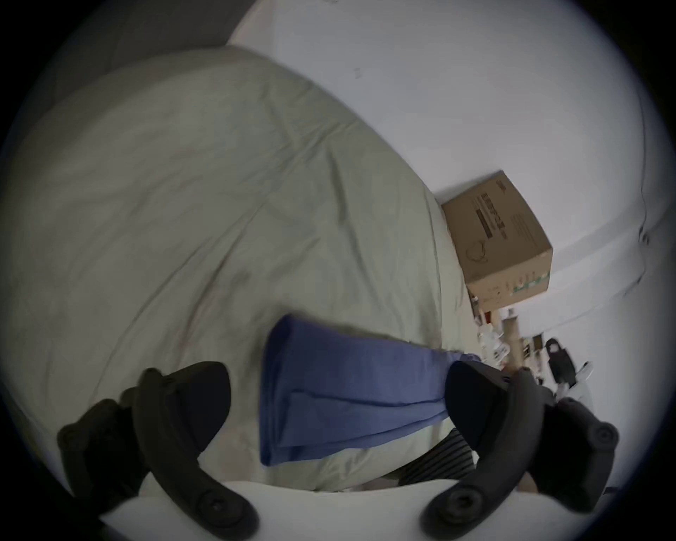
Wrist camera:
Prompt: Need to know the nearer one: the green bed sheet at [183, 219] or the point at [274, 227].
Response: green bed sheet at [183, 219]

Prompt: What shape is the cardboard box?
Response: The cardboard box is a rectangular block.

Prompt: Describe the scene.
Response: A folded piece of blue fabric lies on a large, wrinkled, pale green sheet, with dark gripper fingers on either side at the bottom. A brown cardboard box stands by a white wall on the right, with some clutter beyond it.

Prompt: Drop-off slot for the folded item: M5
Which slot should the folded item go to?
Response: Slot M5

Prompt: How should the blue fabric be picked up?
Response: Pinch it gently by an edge and lift slowly so it stays folded.

